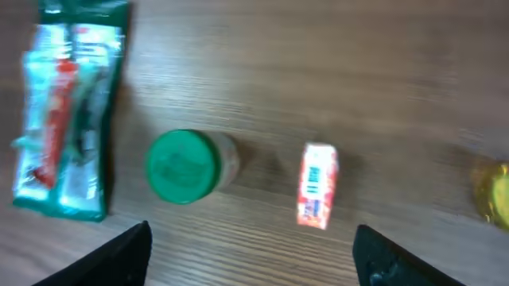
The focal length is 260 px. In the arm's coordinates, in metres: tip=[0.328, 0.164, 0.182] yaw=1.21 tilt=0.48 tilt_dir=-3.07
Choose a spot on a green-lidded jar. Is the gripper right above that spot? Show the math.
Green-lidded jar: at (184, 165)
Spot straight below the gripper: (290, 175)
Offset right in the image ≈ -0.084 m
Offset up in the image ≈ 0.015 m
Image right, in the arm's axes = (cos(yaw), sin(yaw)) = (cos(1.21), sin(1.21)) = (0.353, 0.936)
Image up, in the arm's axes = (-sin(yaw), cos(yaw)) = (-0.936, 0.353)
Move = offset right * image right + offset up * image up = -0.084 * (0.353, 0.936) + 0.015 * (-0.936, 0.353) = (-0.044, -0.073) m
Target = tip + move = (0.328, 0.164) + (-0.044, -0.073) = (0.284, 0.091) m
Length of the move = sqrt((-0.044)^2 + (-0.073)^2) = 0.085 m
Lined up (within 0.02 m)? 0.085 >= 0.02, so no
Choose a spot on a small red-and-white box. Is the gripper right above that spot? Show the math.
Small red-and-white box: at (319, 184)
Spot straight below the gripper: (290, 175)
Offset right in the image ≈ 0.029 m
Offset up in the image ≈ -0.001 m
Image right, in the arm's axes = (cos(yaw), sin(yaw)) = (cos(1.21), sin(1.21)) = (0.353, 0.936)
Image up, in the arm's axes = (-sin(yaw), cos(yaw)) = (-0.936, 0.353)
Move = offset right * image right + offset up * image up = 0.029 * (0.353, 0.936) + (-0.001) * (-0.936, 0.353) = (0.011, 0.027) m
Target = tip + move = (0.328, 0.164) + (0.011, 0.027) = (0.339, 0.191) m
Length of the move = sqrt(0.011^2 + 0.027^2) = 0.029 m
Lined up (within 0.02 m)? 0.029 >= 0.02, so no
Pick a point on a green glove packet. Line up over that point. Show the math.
Green glove packet: at (96, 94)
Spot straight below the gripper: (290, 175)
Offset right in the image ≈ -0.239 m
Offset up in the image ≈ 0.093 m
Image right, in the arm's axes = (cos(yaw), sin(yaw)) = (cos(1.21), sin(1.21)) = (0.353, 0.936)
Image up, in the arm's axes = (-sin(yaw), cos(yaw)) = (-0.936, 0.353)
Move = offset right * image right + offset up * image up = -0.239 * (0.353, 0.936) + 0.093 * (-0.936, 0.353) = (-0.171, -0.191) m
Target = tip + move = (0.328, 0.164) + (-0.171, -0.191) = (0.157, -0.027) m
Length of the move = sqrt((-0.171)^2 + (-0.191)^2) = 0.256 m
Already lined up (within 0.02 m)? 0.256 >= 0.02, so no
